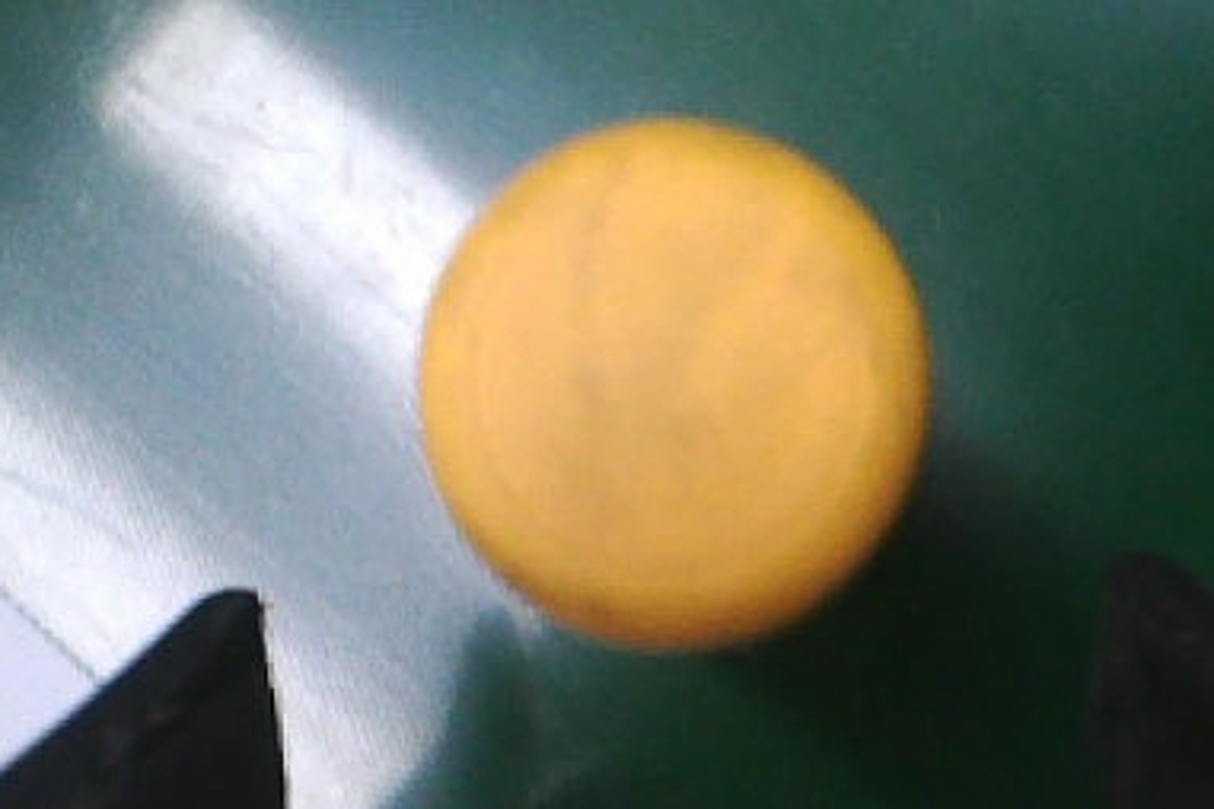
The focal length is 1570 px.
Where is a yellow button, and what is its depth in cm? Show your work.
Position in the image: (677, 351)
Edge pixels: (493, 200), (858, 565)
Apparent span = √((858 - 493)² + (565 - 200)²) = 516 px
Real span ≈ 4.0 cm
Distance = focal length × real span / apparent span = 1570 × 4.0 / 516 = 12.2 cm
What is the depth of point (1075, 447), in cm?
18.2
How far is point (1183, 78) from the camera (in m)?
0.188
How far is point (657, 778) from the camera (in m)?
0.179
